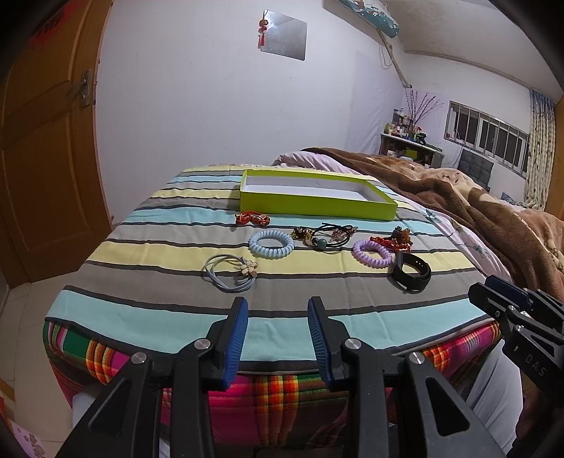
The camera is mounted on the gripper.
The distance between the lens and the point at (285, 199) is thirty-three centimetres.
The actual distance between the point at (203, 245) and the point at (190, 281) is close to six centimetres.
For the point at (190, 281) versus the point at (203, 245), the deeper object is the point at (203, 245).
In the depth comparison of the point at (412, 122) and the point at (227, 68), the closer one is the point at (227, 68).
From the viewpoint, the point at (365, 83) is farther than the point at (149, 184) by approximately forty-seven centimetres.
distance from the point at (285, 199) to the point at (412, 122) is roughly two hundred eighty-nine centimetres
The distance separating the point at (149, 184) and the point at (365, 83) is roughly two hundred nineteen centimetres.
